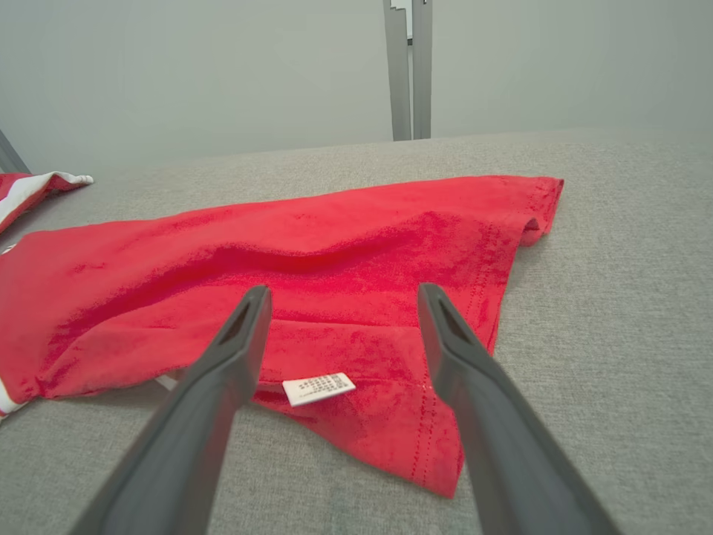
Out of the spot at pixel column 404, row 68 and the red cloth at pixel column 301, row 276, the one further from the camera is the spot at pixel column 404, row 68.
Seen from the camera, the spot at pixel column 57, row 111 lies at a depth of 78 cm.
The z-distance from the camera to the spot at pixel column 95, row 421 is 20 cm.
The picture puts the spot at pixel column 120, row 172 at a depth of 49 cm.
The distance between the camera and the spot at pixel column 454, row 475 comes out to 16 cm.
Out of the spot at pixel column 488, row 187 and the spot at pixel column 489, row 410, the one further from the camera is the spot at pixel column 488, row 187.
